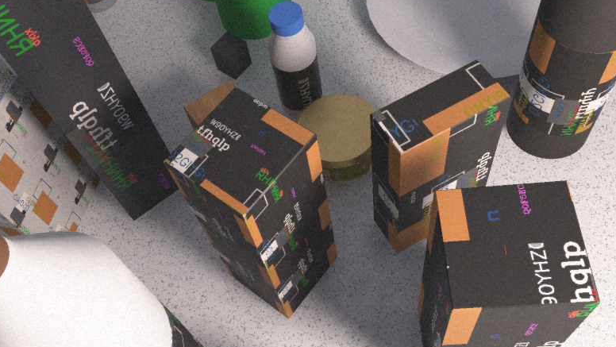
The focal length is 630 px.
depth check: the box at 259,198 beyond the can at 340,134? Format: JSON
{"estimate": false}

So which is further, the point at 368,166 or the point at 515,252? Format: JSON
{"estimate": "point at 368,166"}

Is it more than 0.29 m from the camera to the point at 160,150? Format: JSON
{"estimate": true}

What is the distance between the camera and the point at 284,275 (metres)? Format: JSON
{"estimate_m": 0.478}

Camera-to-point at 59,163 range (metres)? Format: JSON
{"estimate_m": 0.565}

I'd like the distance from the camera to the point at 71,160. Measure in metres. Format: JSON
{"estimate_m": 0.583}

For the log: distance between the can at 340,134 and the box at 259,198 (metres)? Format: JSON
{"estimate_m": 0.231}

